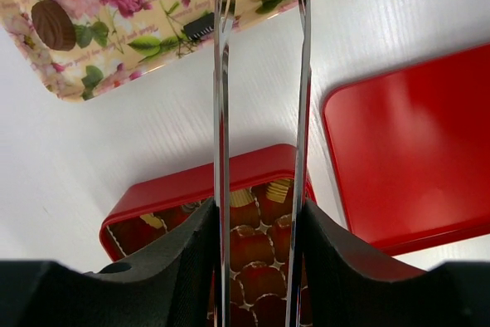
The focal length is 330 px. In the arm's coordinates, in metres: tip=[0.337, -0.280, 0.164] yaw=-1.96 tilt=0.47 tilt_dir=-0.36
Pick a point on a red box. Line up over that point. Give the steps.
Red box: at (266, 165)
Where the gripper would land: (262, 121)
Gap right in the image ≈ 0.004 m
Gap up in the image ≈ -0.026 m
Image right, in the arm's axes = (cos(yaw), sin(yaw)) = (cos(-1.96), sin(-1.96)) = (-0.379, -0.925)
Image up, in the arm's axes = (-sin(yaw), cos(yaw)) = (0.925, -0.379)
Move = gap right · image right + gap up · image up = 0.004 · (-0.379, -0.925) + (-0.026) · (0.925, -0.379) = (-0.026, 0.006) m
New position = tip + move = (0.337, -0.280) + (-0.026, 0.006) = (0.311, -0.274) m
Distance to move = √((-0.026)² + 0.006²) = 0.027 m
Lined up before the move (within 0.02 m)? 0.027 ≥ 0.02, so no
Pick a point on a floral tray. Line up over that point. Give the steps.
Floral tray: at (129, 12)
Where the gripper would land: (262, 121)
Gap right in the image ≈ -0.101 m
Gap up in the image ≈ 0.086 m
Image right, in the arm's axes = (cos(yaw), sin(yaw)) = (cos(-1.96), sin(-1.96)) = (-0.379, -0.925)
Image up, in the arm's axes = (-sin(yaw), cos(yaw)) = (0.925, -0.379)
Move = gap right · image right + gap up · image up = -0.101 · (-0.379, -0.925) + 0.086 · (0.925, -0.379) = (0.118, 0.061) m
New position = tip + move = (0.337, -0.280) + (0.118, 0.061) = (0.455, -0.219) m
Distance to move = √(0.118² + 0.061²) = 0.133 m
Lined up before the move (within 0.02 m)? 0.133 ≥ 0.02, so no
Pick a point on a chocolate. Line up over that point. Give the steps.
Chocolate: at (52, 23)
Where the gripper would land: (262, 121)
Gap right in the image ≈ -0.153 m
Gap up in the image ≈ 0.078 m
Image right, in the arm's axes = (cos(yaw), sin(yaw)) = (cos(-1.96), sin(-1.96)) = (-0.379, -0.925)
Image up, in the arm's axes = (-sin(yaw), cos(yaw)) = (0.925, -0.379)
Move = gap right · image right + gap up · image up = -0.153 · (-0.379, -0.925) + 0.078 · (0.925, -0.379) = (0.130, 0.112) m
New position = tip + move = (0.337, -0.280) + (0.130, 0.112) = (0.467, -0.168) m
Distance to move = √(0.130² + 0.112²) = 0.172 m
Lined up before the move (within 0.02 m)? 0.172 ≥ 0.02, so no
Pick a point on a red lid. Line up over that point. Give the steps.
Red lid: at (429, 138)
Where the gripper would land: (262, 121)
Gap right in the image ≈ 0.149 m
Gap up in the image ≈ -0.013 m
Image right, in the arm's axes = (cos(yaw), sin(yaw)) = (cos(-1.96), sin(-1.96)) = (-0.379, -0.925)
Image up, in the arm's axes = (-sin(yaw), cos(yaw)) = (0.925, -0.379)
Move = gap right · image right + gap up · image up = 0.149 · (-0.379, -0.925) + (-0.013) · (0.925, -0.379) = (-0.068, -0.133) m
New position = tip + move = (0.337, -0.280) + (-0.068, -0.133) = (0.269, -0.413) m
Distance to move = √((-0.068)² + (-0.133)²) = 0.149 m
Lined up before the move (within 0.02 m)? 0.149 ≥ 0.02, so no
